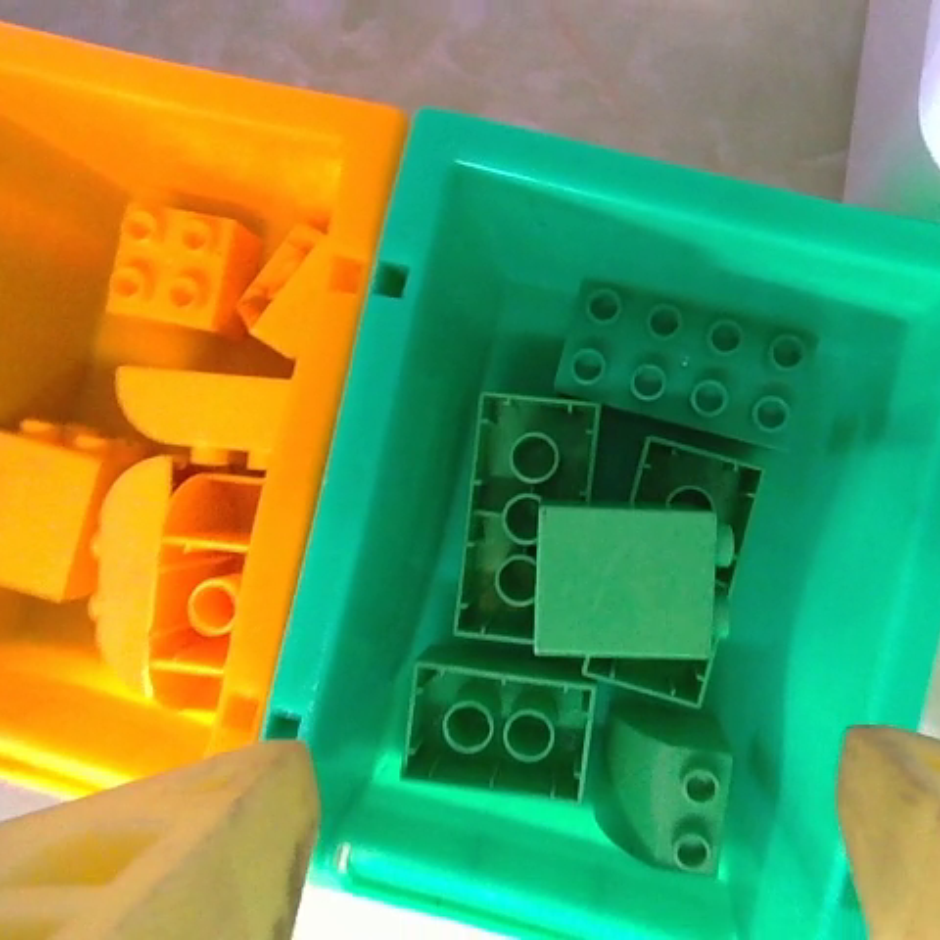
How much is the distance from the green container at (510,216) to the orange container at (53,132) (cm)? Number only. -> 11.3
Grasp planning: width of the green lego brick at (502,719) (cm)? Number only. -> 4.7
